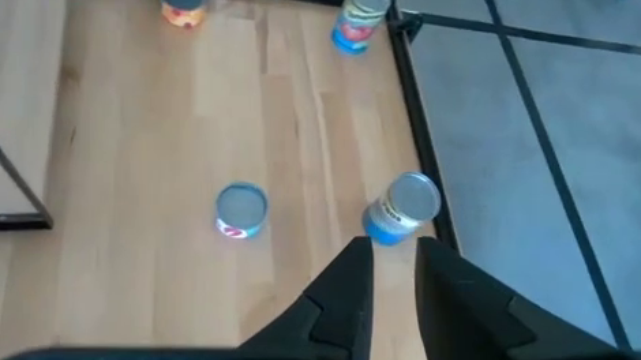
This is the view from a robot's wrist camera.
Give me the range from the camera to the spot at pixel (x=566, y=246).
around 181.0 centimeters
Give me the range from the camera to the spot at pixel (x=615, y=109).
around 232.1 centimeters
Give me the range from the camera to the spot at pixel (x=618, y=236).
around 192.0 centimeters
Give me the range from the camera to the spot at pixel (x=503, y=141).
around 197.2 centimeters
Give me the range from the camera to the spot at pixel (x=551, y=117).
around 213.2 centimeters
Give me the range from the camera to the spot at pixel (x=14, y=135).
around 49.8 centimeters
